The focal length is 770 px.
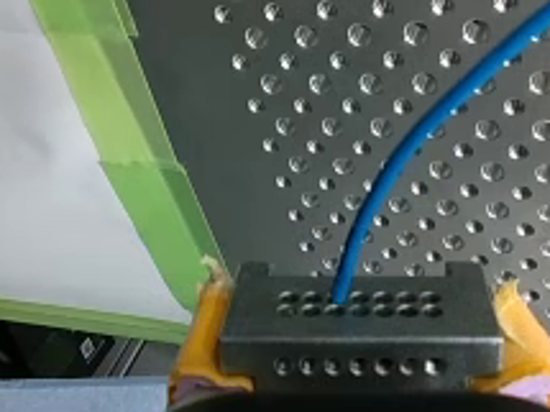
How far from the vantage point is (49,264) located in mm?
459

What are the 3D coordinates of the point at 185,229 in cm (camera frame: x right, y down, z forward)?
(-4.4, 1.1, 38.2)

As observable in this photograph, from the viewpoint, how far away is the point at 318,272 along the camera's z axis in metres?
0.368

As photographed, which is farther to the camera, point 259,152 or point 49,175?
point 49,175

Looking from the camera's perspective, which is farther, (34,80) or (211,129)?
(34,80)

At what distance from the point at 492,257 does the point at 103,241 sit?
0.681 feet

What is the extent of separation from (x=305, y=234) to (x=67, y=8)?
0.136m

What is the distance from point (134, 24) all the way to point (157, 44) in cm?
1.1

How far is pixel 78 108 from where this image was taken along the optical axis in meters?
0.348

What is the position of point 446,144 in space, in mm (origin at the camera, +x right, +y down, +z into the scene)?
(64, -23, 284)

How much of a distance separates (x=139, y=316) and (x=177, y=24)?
0.225 metres

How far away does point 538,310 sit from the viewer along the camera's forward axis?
33.0 centimetres

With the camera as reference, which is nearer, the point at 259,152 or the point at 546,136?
the point at 546,136

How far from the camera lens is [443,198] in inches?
11.96

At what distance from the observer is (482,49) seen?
0.250 meters

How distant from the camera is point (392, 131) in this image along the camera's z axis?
28.9 cm

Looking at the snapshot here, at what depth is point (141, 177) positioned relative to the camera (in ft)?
1.198

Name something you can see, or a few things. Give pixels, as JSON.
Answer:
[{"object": "blue cable", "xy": [466, 83]}]
